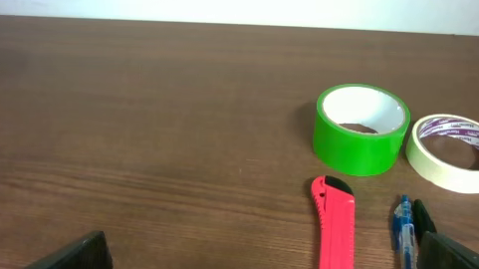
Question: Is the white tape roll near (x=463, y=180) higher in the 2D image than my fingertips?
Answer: yes

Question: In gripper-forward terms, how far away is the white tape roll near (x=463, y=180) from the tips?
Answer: 17.4 centimeters

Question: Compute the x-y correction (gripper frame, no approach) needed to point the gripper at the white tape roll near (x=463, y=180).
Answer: right 17.6 centimeters / down 9.1 centimeters

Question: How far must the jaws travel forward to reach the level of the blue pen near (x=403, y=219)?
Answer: 14.1 centimeters

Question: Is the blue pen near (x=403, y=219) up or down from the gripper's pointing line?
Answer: down

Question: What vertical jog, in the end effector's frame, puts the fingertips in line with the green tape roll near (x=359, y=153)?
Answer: down 7.2 centimeters

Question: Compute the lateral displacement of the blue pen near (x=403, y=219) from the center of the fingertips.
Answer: right 11.3 centimeters

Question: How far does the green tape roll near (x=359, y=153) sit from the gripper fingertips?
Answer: 21.9 centimeters

